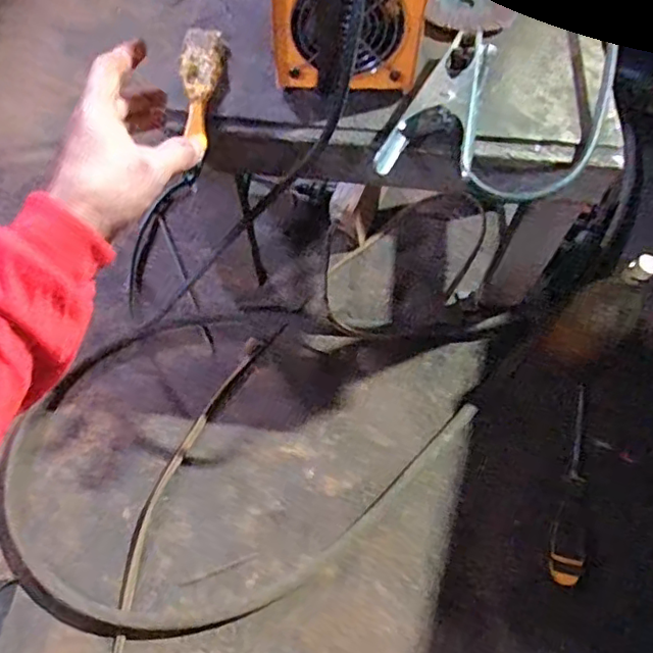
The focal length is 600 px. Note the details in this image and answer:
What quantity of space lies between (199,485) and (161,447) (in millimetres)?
63

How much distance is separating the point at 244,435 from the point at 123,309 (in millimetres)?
218

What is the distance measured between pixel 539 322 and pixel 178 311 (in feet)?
1.434

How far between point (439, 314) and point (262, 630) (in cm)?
39.7

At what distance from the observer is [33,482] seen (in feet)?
2.068

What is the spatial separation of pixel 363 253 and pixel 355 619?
42.5 cm

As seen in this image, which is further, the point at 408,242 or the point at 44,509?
the point at 408,242

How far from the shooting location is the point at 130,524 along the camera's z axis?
62.1 centimetres

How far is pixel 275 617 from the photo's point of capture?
58.9 cm

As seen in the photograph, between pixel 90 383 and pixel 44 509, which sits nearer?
pixel 44 509

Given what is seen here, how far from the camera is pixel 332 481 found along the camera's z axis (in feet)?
2.129

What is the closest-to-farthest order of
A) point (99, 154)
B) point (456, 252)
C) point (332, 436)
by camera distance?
point (99, 154), point (332, 436), point (456, 252)

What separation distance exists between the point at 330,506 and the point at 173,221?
1.361ft

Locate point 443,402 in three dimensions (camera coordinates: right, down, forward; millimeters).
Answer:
(134, 87, 692)

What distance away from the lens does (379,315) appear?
2.405ft

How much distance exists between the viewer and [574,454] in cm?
66.1

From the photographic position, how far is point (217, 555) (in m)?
0.612

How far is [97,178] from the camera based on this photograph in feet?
1.164

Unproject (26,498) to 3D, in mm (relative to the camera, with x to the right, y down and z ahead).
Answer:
(-310, 177, 621)

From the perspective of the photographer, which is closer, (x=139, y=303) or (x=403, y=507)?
(x=403, y=507)

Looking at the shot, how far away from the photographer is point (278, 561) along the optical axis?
61.1 centimetres

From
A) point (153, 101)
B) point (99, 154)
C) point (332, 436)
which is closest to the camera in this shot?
point (99, 154)

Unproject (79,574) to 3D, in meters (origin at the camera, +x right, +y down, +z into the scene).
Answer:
(-0.244, 0.245, 0.592)
